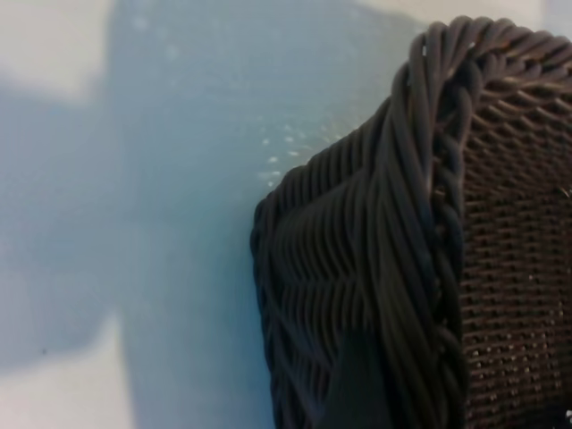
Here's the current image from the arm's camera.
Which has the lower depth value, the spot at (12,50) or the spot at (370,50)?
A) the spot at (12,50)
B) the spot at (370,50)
A

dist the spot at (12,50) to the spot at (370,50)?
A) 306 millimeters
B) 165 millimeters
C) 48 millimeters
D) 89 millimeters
B

